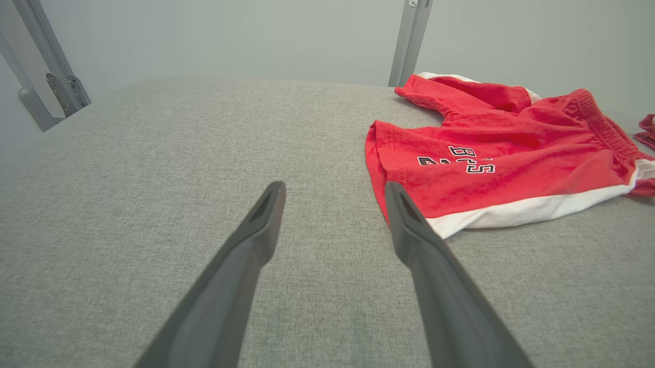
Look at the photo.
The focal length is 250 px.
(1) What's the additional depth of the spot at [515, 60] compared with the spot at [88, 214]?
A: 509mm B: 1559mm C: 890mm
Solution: A
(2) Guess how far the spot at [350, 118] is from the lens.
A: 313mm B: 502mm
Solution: A
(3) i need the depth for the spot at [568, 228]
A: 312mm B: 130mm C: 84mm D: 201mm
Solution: D
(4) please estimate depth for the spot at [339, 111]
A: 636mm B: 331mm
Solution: B
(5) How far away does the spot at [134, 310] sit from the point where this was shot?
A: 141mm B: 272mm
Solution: A
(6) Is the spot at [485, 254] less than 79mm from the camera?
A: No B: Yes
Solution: A
